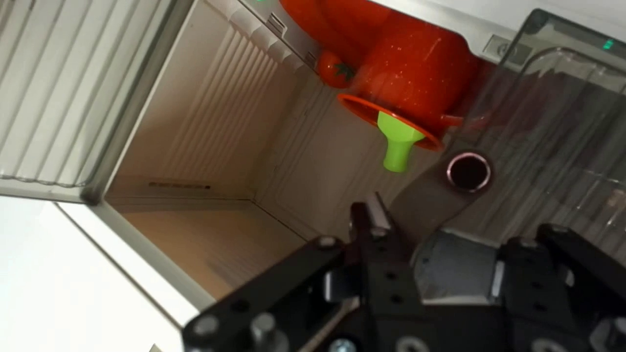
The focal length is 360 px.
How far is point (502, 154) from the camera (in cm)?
15.8
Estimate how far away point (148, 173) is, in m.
0.356
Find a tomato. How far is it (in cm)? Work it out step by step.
Pixel: (335, 72)
Endpoints: (322, 81), (342, 61)
Size in pixels = sqrt((342 - 322)**2 + (81 - 61)**2) = 28 px
Real size ~ 3.8 cm
Depth = focal length * real size / size in pixels = 360 * 3.8 / 28 = 48.9 cm
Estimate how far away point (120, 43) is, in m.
0.227
